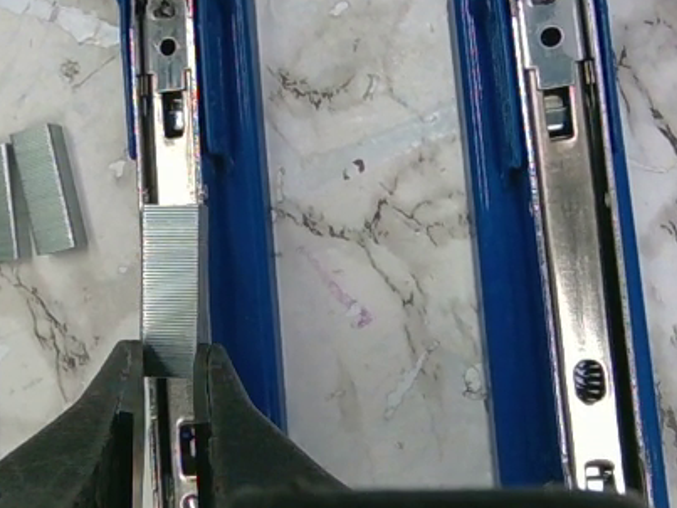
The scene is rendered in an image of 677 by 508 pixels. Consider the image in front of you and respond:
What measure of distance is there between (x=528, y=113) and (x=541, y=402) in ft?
0.212

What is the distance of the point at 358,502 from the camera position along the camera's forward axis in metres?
0.034

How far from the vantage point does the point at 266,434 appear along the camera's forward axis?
0.094 meters

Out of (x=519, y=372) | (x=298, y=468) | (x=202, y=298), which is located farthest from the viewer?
(x=519, y=372)

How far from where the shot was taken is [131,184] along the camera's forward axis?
7.68 inches

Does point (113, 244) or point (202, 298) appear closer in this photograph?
point (202, 298)

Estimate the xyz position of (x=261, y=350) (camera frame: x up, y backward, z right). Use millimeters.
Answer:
(-25, -186, -20)

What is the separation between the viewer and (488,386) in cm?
19.1

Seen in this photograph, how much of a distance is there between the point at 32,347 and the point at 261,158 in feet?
0.286

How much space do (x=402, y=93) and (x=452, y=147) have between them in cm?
1.8

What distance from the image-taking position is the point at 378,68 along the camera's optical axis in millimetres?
187

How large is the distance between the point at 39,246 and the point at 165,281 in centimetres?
6.9

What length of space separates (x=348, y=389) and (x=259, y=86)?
82 mm

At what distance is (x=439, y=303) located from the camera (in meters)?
0.190

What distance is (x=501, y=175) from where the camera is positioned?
0.575 ft

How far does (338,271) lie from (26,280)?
0.090 m

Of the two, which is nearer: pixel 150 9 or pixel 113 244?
pixel 150 9

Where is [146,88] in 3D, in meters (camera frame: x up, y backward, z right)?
(0.039, -0.167, -0.045)

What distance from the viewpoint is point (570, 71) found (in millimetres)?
158

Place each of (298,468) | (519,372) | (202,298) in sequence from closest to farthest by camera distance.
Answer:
1. (298,468)
2. (202,298)
3. (519,372)

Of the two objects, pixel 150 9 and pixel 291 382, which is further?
pixel 291 382

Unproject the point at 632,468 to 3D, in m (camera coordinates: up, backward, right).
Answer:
(-0.044, -0.163, 0.060)

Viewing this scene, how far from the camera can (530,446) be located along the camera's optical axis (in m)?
0.182
